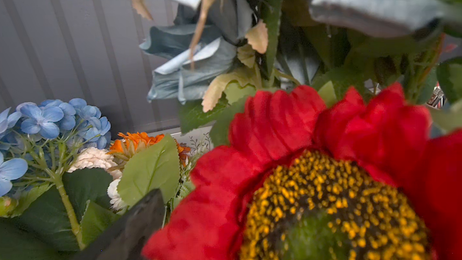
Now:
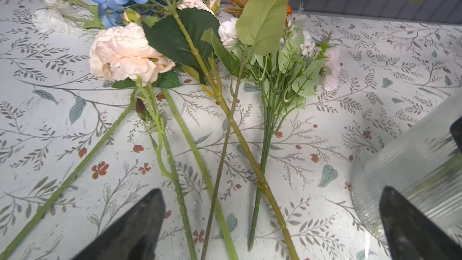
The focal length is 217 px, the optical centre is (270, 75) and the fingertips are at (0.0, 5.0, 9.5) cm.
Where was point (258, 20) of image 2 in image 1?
[146, 174]
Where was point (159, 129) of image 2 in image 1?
out of view
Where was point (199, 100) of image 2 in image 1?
out of view
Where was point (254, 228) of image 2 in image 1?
out of view
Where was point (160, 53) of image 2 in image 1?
out of view
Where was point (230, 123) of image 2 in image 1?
out of view
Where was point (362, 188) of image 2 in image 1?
out of view
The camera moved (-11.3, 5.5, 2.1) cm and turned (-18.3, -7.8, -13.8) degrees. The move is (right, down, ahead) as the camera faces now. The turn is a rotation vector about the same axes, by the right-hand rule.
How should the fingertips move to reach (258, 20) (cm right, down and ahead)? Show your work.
Match in image 1: (146, 174)
Lens distortion: small
Without the rotation = (146, 174) rotated by (18.3, 7.8, 13.8) degrees = (180, 71)
Disparity in x = 180 - 258 = -78 px
Pixels from centre = 180 - 270 = -90 px
Depth = (focal length × move right - pixels from centre × move ahead) / disparity = (217 × (-11.3) - (-90) × 2.1) / (-78) = (-2452.1 - (-189)) / (-78) = -2263.1 / (-78) = 29.0 cm
Right of the camera ≈ -1.6 cm
Down from the camera ≈ -6.8 cm
Offset = (right, down, depth) - fingertips = (-1.6, -6.8, 29.0) - (0.0, 5.0, 9.5) = (-1.6, -11.8, 19.5) cm
Between the fingers? no
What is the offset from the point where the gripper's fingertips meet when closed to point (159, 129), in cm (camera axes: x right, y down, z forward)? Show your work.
Match in image 1: out of view, so can't triangulate
Depth ≈ 23.7 cm
Right of the camera ≈ -12.1 cm
Down from the camera ≈ 5.5 cm
Offset = (right, down, depth) - fingertips = (-12.1, 5.5, 23.7) - (0.0, 5.0, 9.5) = (-12.1, 0.5, 14.2) cm
Between the fingers? no
